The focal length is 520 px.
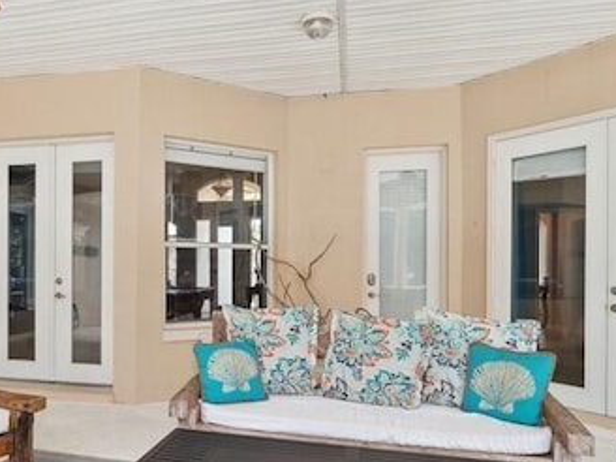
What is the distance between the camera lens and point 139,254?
4242 millimetres

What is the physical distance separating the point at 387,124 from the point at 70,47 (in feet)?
9.62

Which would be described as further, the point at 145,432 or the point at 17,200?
the point at 17,200

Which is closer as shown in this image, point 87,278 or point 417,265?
point 87,278

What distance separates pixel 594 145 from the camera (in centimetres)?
445

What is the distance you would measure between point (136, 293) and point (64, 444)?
1.41 m

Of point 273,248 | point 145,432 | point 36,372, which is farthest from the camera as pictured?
point 273,248

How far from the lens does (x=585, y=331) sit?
441 cm

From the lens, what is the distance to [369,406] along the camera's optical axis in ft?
8.64

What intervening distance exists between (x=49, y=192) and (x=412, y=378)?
3500 mm

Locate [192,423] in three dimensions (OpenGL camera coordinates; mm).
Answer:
(-560, -929, -2387)

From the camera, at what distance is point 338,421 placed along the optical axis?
7.92 feet

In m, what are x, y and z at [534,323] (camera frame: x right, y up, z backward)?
(1.08, -0.47, -2.82)

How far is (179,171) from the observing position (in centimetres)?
466

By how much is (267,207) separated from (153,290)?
149 cm

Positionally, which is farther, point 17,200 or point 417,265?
point 417,265

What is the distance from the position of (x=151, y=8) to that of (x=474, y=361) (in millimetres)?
2842

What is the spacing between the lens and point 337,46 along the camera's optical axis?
4.20 metres

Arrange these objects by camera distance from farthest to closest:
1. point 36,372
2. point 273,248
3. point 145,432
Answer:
point 273,248 > point 36,372 > point 145,432

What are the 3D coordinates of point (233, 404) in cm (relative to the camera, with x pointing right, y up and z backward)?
(-38, -88, -256)

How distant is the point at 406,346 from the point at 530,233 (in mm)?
2466

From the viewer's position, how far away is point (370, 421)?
2.42m

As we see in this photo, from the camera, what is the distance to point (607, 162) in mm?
4382
